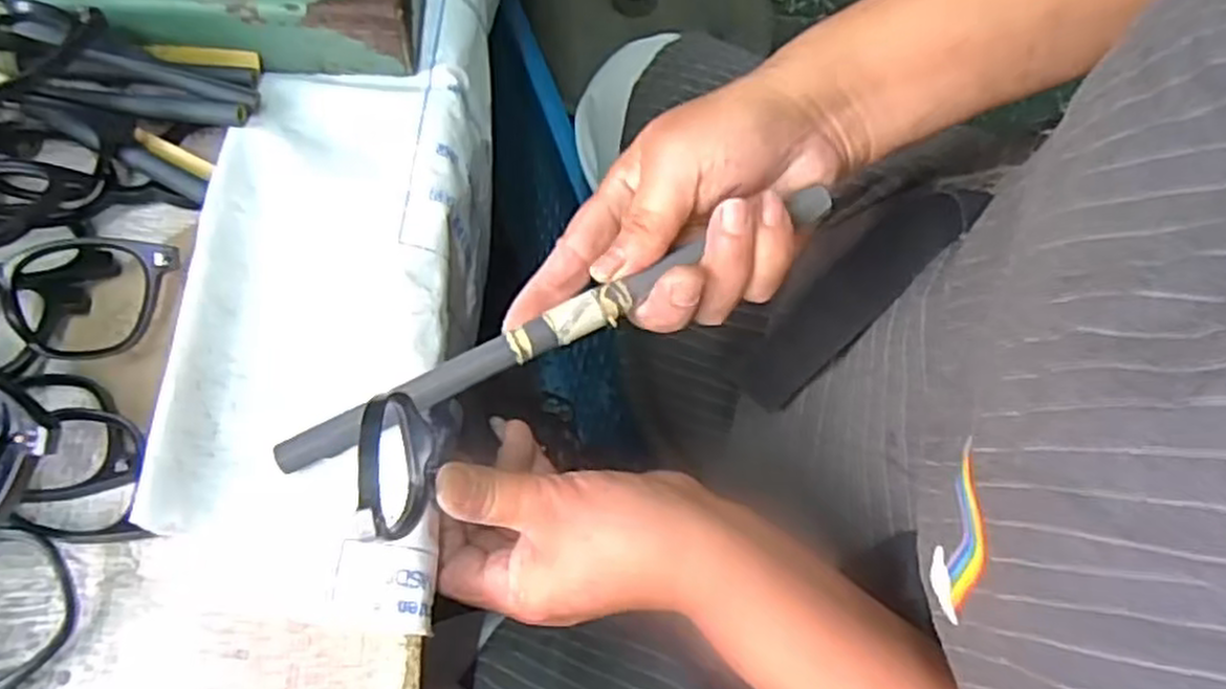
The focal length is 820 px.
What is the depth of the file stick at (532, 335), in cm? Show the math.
Edge pixels: (279, 468), (826, 195)
True span ~ 22.9 cm
Apparent span = sqrt((826 - 279)**2 + (468 - 195)**2) = 611 px
Distance from the camera = focal length * true span / apparent span = 820 * 22.9 / 611 = 30.7 cm
